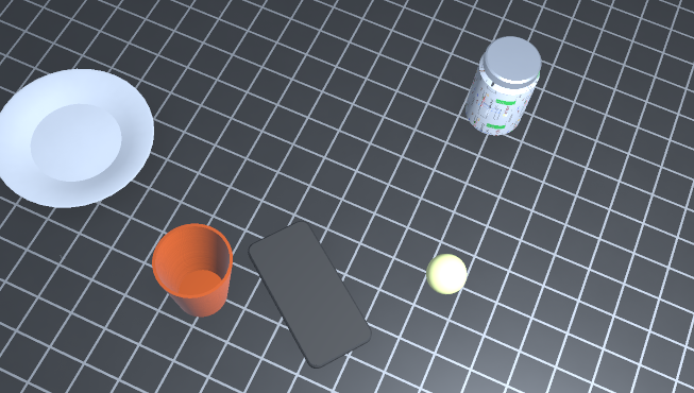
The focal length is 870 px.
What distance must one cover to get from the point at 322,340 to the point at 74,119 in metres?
0.384

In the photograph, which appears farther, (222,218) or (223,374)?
(222,218)

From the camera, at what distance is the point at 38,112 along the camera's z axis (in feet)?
3.247

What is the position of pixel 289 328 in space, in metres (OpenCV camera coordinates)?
(-0.059, 0.136, 0.896)

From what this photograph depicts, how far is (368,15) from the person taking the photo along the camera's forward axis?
1083mm

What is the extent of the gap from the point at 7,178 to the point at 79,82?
141mm

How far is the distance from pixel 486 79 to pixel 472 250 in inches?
7.36

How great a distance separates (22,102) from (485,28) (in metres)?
0.560

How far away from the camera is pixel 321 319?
0.900m

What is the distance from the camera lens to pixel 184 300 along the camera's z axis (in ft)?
2.705

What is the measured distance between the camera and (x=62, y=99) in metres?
0.999

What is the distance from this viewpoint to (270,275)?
3.013ft

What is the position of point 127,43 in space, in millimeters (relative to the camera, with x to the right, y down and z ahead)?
(-266, -185, 1046)

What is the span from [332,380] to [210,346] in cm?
12.9

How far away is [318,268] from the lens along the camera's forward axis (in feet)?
3.034

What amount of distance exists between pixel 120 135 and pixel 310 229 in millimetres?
246

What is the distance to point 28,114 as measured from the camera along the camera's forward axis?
38.77 inches

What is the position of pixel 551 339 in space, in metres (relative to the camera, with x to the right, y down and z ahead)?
(0.214, 0.150, 0.913)

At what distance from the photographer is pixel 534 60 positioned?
3.045ft
